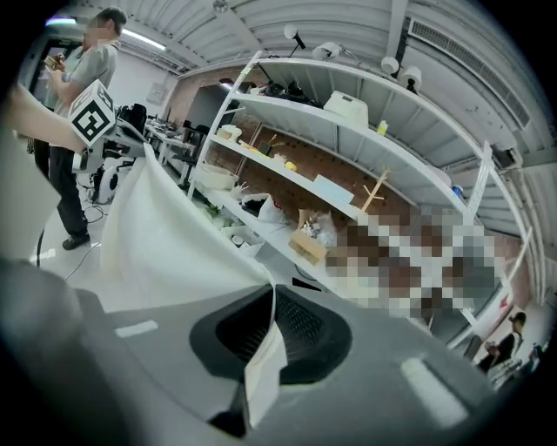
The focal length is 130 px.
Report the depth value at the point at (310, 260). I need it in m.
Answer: Roughly 0.782 m.
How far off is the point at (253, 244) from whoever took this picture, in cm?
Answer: Roughly 119.3 cm.
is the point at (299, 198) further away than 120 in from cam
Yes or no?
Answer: No.
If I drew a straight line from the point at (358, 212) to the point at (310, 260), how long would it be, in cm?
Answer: Roughly 39.5 cm.
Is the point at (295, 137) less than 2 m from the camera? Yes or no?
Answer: Yes.
